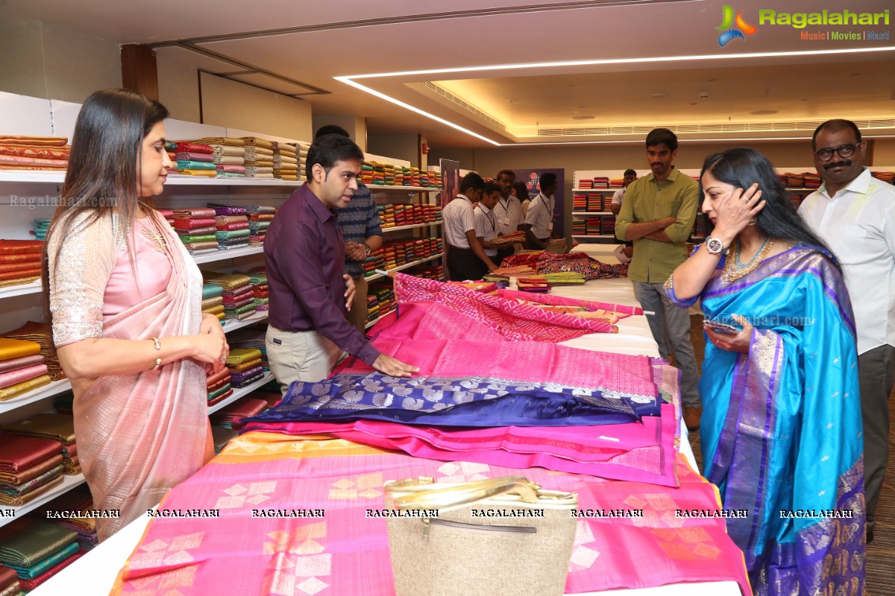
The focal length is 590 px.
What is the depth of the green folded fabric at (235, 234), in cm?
370.1
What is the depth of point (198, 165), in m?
3.29
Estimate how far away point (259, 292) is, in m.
3.88
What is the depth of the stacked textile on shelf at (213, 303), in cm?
343.8
